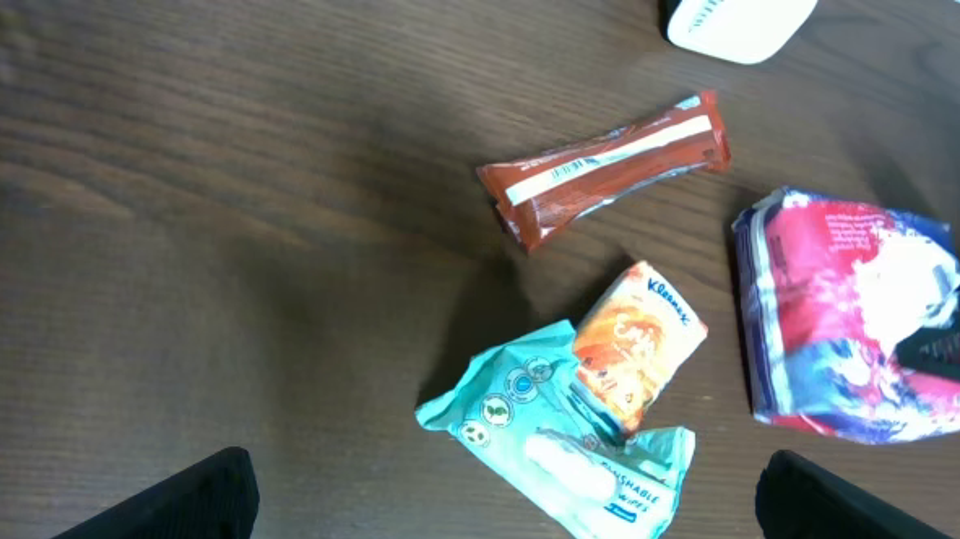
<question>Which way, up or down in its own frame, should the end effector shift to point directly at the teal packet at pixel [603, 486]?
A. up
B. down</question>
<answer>B</answer>
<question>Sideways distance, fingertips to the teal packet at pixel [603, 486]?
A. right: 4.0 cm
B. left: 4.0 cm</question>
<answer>A</answer>
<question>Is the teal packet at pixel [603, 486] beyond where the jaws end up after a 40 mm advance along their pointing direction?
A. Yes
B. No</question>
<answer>A</answer>
